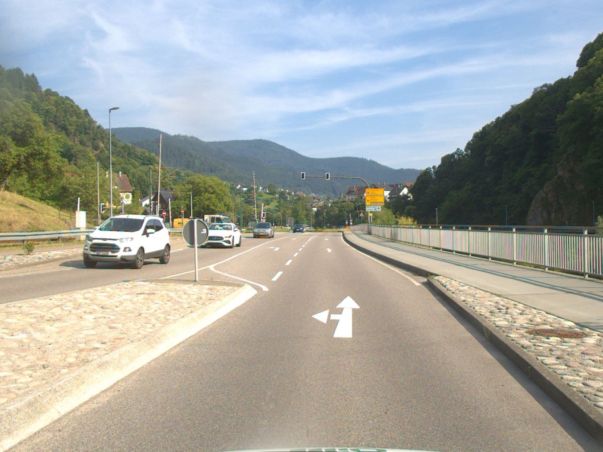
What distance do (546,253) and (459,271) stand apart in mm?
2488

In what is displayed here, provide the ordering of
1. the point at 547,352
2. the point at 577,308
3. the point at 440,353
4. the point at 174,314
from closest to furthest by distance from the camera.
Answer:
the point at 547,352
the point at 440,353
the point at 174,314
the point at 577,308

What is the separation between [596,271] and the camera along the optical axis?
14.3 meters

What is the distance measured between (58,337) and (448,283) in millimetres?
9652

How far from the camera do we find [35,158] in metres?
55.4

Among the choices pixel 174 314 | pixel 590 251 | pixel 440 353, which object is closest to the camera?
pixel 440 353

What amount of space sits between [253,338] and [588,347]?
13.1ft

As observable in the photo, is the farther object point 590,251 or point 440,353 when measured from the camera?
point 590,251

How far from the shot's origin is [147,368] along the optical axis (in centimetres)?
628

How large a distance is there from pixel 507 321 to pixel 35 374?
6370mm

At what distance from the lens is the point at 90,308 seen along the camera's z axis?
351 inches

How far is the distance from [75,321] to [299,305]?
4.51m

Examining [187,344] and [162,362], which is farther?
[187,344]

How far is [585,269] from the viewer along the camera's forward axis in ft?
48.7

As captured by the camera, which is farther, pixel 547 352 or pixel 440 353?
pixel 440 353

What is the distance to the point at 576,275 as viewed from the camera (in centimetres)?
1479

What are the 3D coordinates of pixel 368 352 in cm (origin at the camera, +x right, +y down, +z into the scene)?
(80, 145, 731)

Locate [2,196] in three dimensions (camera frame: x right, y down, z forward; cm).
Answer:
(-2454, -233, 5012)

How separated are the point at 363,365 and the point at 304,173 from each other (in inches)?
2662

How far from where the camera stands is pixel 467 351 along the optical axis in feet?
24.3

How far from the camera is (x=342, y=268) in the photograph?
20.6 m

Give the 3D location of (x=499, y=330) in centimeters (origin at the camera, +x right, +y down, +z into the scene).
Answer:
(262, 132, 804)

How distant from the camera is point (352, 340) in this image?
7.98m
